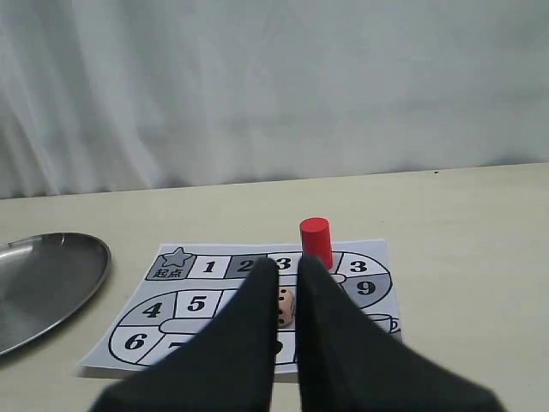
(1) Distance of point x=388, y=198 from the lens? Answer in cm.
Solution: Approx. 63 cm
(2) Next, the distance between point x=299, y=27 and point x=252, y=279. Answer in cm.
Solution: Approx. 59 cm
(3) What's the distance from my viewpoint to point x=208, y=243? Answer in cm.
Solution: Approx. 58 cm
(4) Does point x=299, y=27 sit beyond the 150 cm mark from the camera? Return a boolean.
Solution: False
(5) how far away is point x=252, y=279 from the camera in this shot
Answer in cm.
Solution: Approx. 10 cm
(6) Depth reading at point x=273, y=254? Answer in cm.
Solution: Approx. 53 cm
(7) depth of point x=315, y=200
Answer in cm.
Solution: Approx. 65 cm
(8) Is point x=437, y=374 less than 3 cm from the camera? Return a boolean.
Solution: False
